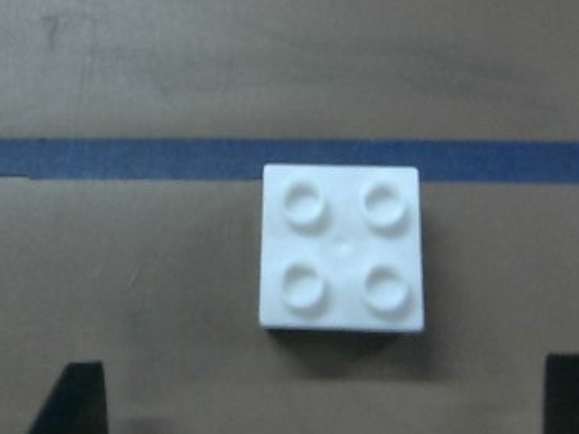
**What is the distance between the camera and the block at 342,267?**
It's 14.4 cm away.

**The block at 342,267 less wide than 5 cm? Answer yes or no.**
Yes

